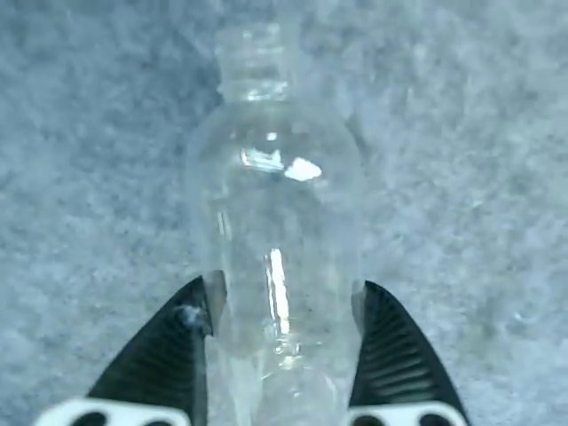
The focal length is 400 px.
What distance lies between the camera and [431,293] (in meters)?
0.131

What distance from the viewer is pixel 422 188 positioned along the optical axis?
11.6 centimetres

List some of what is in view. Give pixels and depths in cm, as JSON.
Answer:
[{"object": "uncapped bottle", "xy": [276, 178], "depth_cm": 10.8}]

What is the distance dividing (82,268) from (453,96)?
0.124m

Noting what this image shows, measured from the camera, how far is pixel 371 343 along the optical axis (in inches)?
3.72

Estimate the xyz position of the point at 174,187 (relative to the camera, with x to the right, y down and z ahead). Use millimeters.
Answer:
(-36, -8, 119)

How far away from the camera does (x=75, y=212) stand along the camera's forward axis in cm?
12.3

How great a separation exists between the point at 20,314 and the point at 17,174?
5.4cm

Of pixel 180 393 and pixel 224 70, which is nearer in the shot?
pixel 180 393

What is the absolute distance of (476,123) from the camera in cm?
10.8

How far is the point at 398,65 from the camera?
10.3 cm

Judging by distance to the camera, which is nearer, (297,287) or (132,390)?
(132,390)

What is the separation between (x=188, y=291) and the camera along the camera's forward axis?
11.0 centimetres

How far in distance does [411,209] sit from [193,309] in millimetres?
68

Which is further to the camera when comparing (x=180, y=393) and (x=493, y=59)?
(x=493, y=59)

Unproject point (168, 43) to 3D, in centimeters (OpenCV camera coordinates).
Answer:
(-3.2, -4.3, 10.2)

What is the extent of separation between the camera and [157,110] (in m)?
0.109

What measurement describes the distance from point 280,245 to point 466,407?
0.331ft
